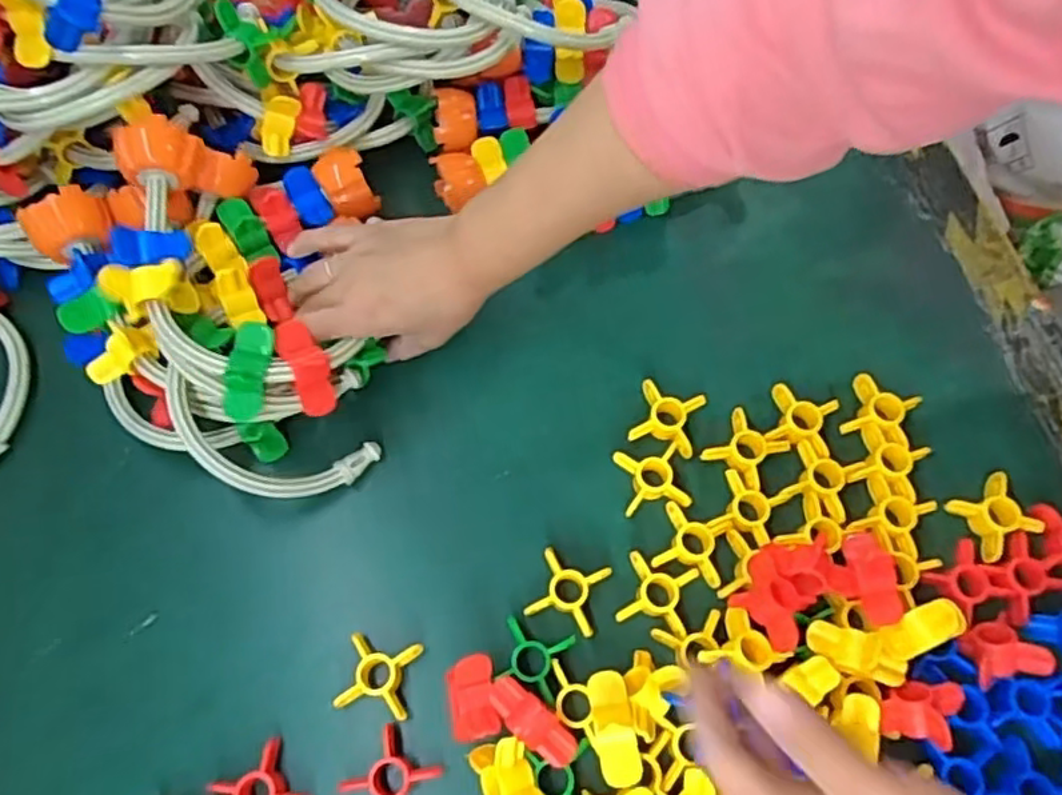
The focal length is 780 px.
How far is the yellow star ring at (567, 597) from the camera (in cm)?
46.7
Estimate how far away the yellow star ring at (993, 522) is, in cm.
47.7
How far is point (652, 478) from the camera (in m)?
0.48
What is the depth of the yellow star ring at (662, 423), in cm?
50.8
